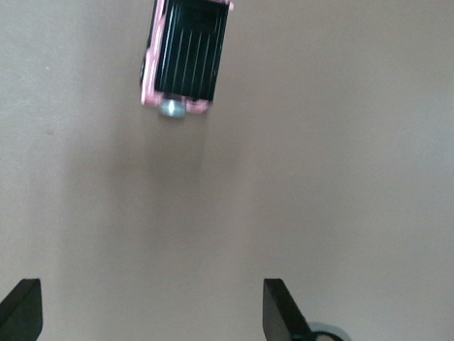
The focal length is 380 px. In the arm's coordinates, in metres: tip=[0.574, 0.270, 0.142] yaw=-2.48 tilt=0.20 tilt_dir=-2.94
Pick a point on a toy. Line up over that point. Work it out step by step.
Toy: at (191, 2)
Spot straight below the gripper: (131, 189)
Gap right in the image ~ 0.041 m
Gap up in the image ~ 0.138 m
Image right, in the arm's axes = (cos(yaw), sin(yaw)) = (cos(-2.48), sin(-2.48)) = (-0.789, -0.614)
Image up, in the arm's axes = (-sin(yaw), cos(yaw)) = (0.614, -0.789)
Move = gap right * image right + gap up * image up = 0.041 * (-0.789, -0.614) + 0.138 * (0.614, -0.789) = (0.052, -0.134) m
New position = tip + move = (0.574, 0.270) + (0.052, -0.134) = (0.626, 0.136) m
Distance to move = sqrt(0.052**2 + (-0.134)**2) = 0.144 m
Already lined up (within 0.02 m)? 0.144 >= 0.02, so no
